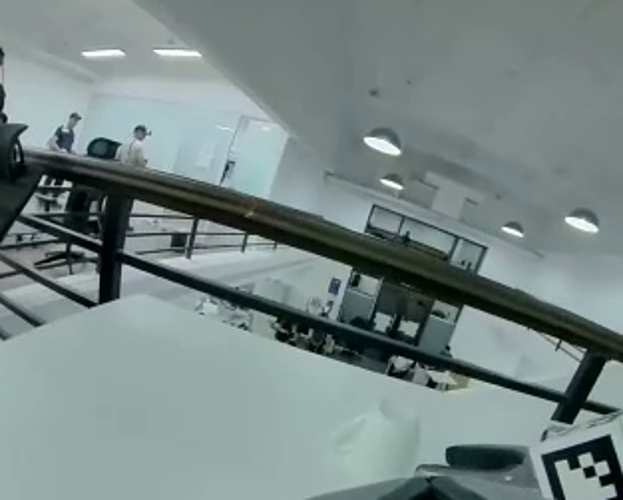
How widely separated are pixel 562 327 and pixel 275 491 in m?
0.74

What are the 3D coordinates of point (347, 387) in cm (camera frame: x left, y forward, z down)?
(-5.4, 50.8, 24.5)

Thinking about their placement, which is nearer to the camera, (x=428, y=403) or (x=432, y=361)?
(x=428, y=403)

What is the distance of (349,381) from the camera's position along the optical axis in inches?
20.91

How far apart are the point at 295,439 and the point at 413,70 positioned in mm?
4763

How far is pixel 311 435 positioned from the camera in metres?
0.36

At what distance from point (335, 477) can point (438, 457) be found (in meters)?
0.18

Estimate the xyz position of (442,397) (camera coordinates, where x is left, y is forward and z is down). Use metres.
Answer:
(-0.269, 0.546, 0.313)

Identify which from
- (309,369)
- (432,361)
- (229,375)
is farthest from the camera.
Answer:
(432,361)

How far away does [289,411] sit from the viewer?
40.6 cm

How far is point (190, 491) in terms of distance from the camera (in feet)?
0.80

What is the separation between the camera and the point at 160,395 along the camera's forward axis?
38.4cm

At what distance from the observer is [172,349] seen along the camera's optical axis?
1.664 feet

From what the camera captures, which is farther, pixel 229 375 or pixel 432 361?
pixel 432 361

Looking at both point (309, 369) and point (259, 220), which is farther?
point (259, 220)

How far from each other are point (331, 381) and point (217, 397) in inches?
8.09

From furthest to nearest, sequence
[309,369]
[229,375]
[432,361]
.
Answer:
[432,361] → [309,369] → [229,375]

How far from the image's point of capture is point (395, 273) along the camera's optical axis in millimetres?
686

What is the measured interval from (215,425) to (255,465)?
0.08 metres

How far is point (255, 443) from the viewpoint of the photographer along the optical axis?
13.01 inches

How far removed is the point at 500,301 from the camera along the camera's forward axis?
611 millimetres

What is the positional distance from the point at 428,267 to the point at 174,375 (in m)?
0.54

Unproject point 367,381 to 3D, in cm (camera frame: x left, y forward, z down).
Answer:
(-9.8, 54.9, 25.5)
